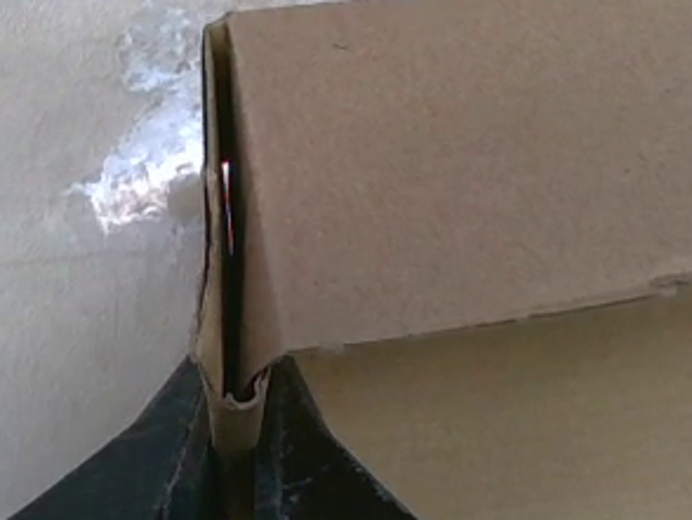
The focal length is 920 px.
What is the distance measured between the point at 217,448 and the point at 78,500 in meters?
0.022

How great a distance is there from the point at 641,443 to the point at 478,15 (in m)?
0.111

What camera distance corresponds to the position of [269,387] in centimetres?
12.3

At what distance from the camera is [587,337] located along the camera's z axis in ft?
0.646

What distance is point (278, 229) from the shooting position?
0.339ft

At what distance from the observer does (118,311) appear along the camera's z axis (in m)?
0.186

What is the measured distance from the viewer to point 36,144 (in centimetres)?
18.4

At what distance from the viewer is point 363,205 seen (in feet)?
0.343

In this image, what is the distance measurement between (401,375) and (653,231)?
0.091 metres

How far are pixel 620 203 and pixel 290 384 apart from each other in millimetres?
48

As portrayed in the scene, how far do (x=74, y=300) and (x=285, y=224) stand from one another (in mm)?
95

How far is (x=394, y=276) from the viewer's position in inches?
3.96

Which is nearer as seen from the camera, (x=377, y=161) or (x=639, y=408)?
(x=377, y=161)

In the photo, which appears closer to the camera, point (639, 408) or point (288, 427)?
point (288, 427)

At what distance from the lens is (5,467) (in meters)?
0.180

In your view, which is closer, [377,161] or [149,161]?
[377,161]

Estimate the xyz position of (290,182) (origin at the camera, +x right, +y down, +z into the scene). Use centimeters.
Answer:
(-0.7, -0.9, 10.6)

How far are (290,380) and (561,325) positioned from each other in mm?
86

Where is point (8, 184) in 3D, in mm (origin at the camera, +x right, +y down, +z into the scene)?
(-69, -15, 182)

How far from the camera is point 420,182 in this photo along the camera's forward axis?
106 mm

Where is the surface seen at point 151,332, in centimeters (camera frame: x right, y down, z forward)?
(-4.0, 1.5, 18.8)
